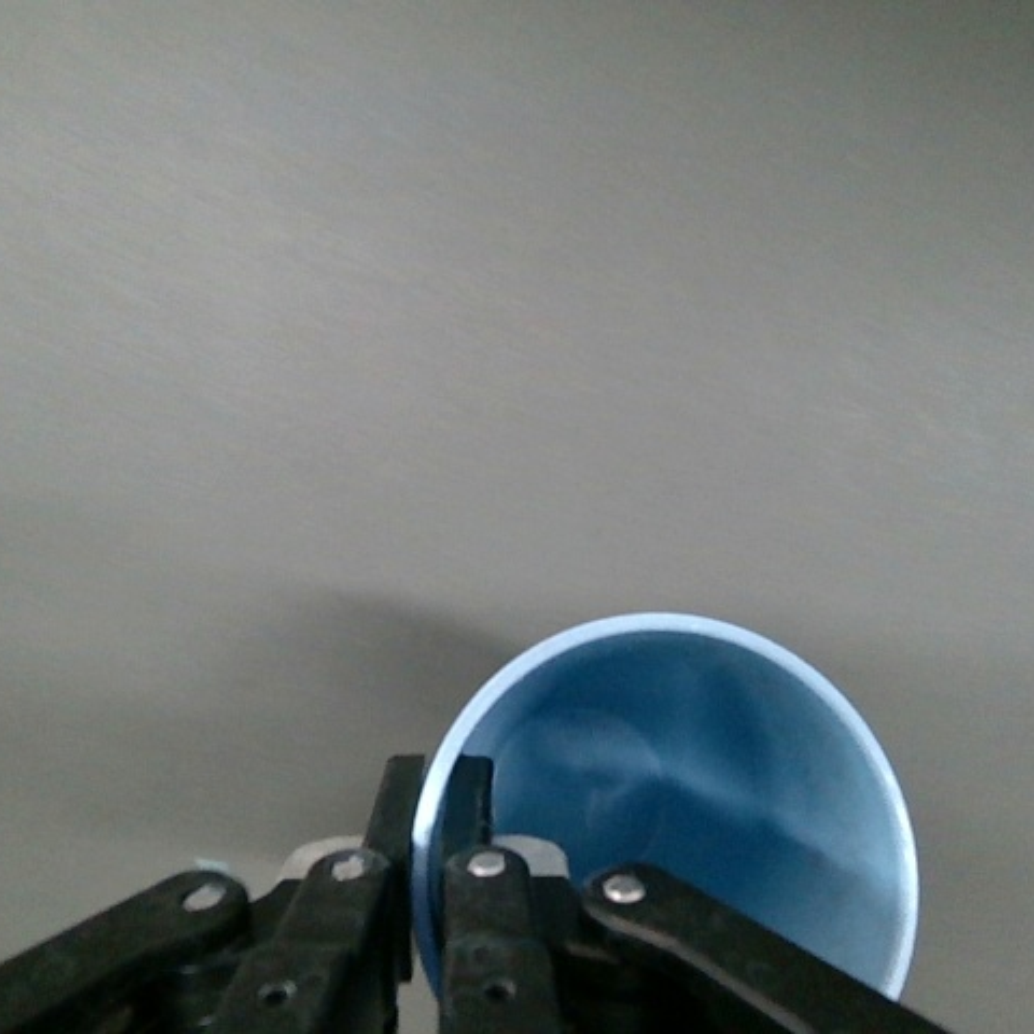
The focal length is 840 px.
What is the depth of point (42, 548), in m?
0.232
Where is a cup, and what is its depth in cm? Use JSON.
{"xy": [671, 742], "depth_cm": 19.7}
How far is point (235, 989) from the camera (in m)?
0.079
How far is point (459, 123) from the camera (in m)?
0.225
